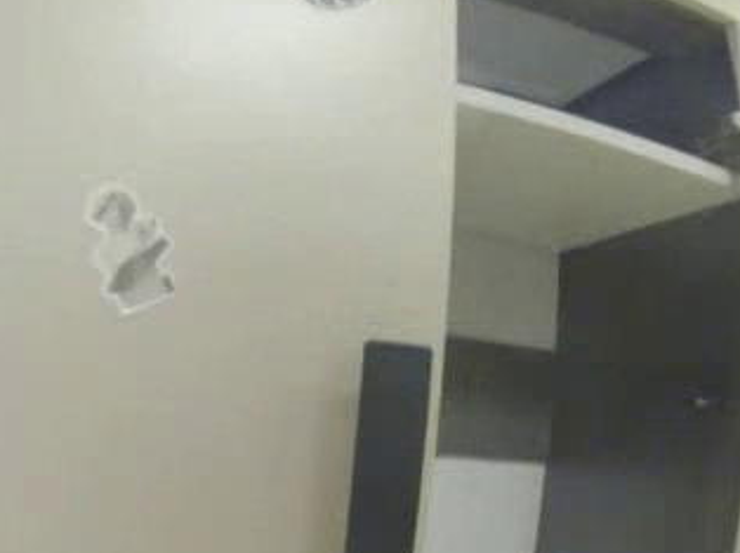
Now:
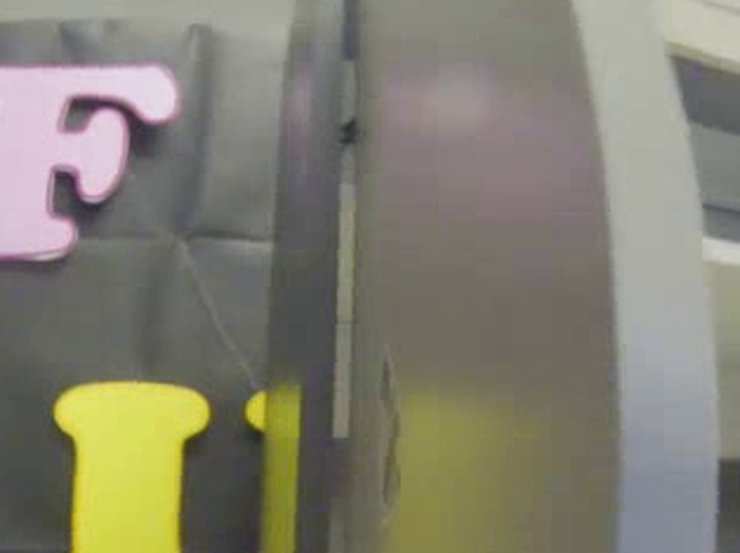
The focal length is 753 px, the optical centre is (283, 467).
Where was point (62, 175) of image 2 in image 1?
out of view
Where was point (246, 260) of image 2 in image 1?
hidden
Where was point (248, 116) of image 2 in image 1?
hidden
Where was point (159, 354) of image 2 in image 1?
out of view
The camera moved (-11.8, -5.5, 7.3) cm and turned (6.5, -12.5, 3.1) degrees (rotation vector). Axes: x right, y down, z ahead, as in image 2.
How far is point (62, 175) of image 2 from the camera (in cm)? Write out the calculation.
Match in image 1: out of view, so can't triangulate
Estimated depth: about 85.7 cm
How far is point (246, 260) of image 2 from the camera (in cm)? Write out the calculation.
Match in image 1: hidden, so can't triangulate
Estimated depth: about 84.8 cm
